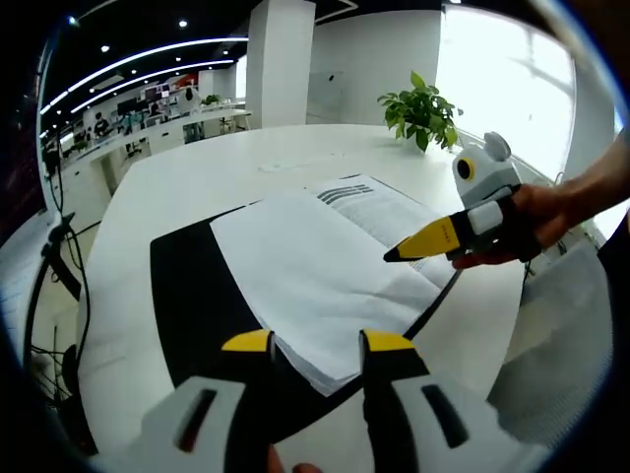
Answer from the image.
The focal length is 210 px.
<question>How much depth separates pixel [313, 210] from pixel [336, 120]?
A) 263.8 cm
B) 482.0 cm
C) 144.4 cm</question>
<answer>A</answer>
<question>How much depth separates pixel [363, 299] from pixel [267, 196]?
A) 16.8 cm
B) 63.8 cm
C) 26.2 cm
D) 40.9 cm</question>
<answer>A</answer>
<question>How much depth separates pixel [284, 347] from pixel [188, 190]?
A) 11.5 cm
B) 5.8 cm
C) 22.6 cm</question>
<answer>C</answer>
